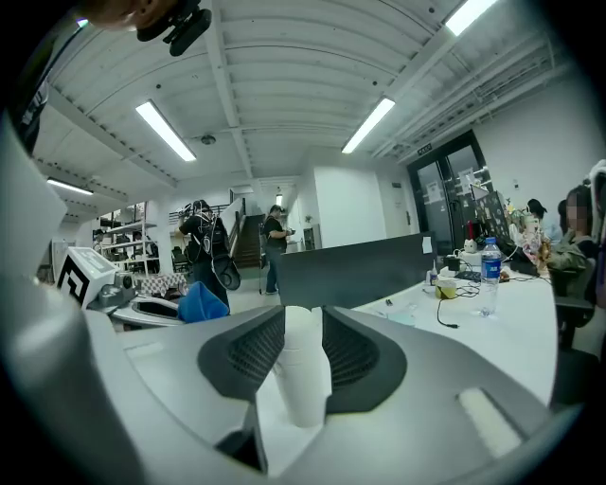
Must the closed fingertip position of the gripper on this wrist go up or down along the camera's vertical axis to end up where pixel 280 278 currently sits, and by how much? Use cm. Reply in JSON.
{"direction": "down", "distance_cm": 7.7}

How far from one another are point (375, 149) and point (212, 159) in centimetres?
353.9

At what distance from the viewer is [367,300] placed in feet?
1.68

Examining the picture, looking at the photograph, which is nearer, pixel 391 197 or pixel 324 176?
pixel 324 176

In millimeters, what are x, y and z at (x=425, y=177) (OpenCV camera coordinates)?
(2971, -1441, 2718)

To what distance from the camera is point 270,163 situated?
3.06 metres

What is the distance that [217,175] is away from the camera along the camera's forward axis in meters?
3.15

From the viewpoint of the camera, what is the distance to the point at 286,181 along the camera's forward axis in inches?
151.85

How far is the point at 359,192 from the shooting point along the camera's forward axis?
270.2cm

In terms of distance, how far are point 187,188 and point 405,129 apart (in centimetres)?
498.3

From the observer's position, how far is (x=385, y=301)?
51.0 centimetres

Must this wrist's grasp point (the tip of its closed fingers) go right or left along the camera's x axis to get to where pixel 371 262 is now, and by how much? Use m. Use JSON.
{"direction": "right", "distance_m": 0.267}

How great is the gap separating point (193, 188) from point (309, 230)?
3177 mm

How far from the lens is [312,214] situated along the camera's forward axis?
2.90 m

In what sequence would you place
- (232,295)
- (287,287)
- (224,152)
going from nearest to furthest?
(287,287), (224,152), (232,295)

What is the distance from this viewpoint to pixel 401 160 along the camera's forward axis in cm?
288.7

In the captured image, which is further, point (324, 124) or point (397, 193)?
point (397, 193)

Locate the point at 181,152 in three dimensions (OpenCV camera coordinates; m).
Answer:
(-1.753, -1.203, 1.504)

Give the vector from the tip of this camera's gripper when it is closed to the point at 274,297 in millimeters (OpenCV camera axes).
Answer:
(-528, 1058, 2349)

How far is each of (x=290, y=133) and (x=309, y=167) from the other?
2.604ft

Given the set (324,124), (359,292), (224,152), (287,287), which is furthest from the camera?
(224,152)

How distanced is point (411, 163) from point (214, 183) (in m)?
5.09

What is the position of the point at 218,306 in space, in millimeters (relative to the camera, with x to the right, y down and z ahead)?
(-120, 98, 173)

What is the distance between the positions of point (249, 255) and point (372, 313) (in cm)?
541.3

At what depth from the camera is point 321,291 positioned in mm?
466

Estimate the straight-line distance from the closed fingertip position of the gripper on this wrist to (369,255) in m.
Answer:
0.48

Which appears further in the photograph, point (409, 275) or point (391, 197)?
point (391, 197)
